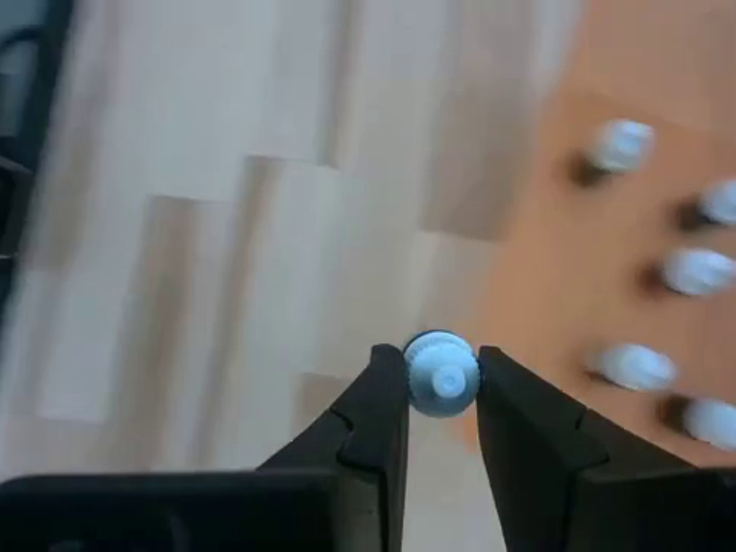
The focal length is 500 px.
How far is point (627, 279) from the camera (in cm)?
23.3
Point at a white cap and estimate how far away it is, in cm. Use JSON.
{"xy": [699, 269], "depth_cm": 19.7}
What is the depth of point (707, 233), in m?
0.24
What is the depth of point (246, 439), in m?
0.23
